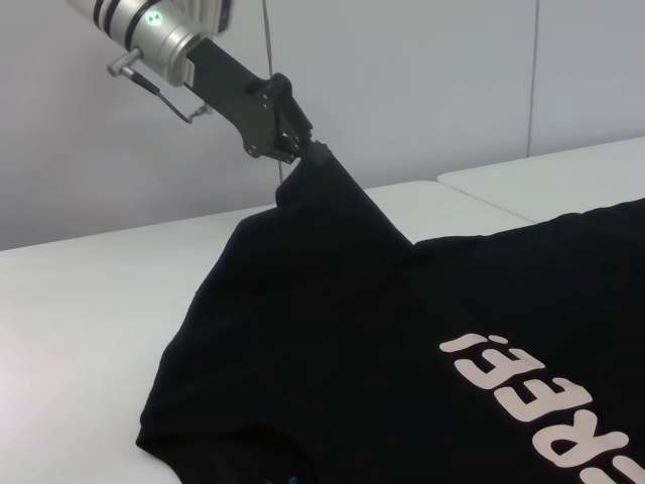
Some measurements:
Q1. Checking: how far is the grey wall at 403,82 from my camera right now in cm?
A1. 84.3

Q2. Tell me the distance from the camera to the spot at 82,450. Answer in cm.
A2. 37.0

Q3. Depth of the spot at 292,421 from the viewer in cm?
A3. 37.3

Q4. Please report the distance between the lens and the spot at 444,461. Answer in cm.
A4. 33.8

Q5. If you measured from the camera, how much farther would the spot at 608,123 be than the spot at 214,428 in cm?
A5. 60.6

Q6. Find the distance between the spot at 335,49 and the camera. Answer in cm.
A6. 79.7

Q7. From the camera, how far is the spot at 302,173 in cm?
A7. 56.9

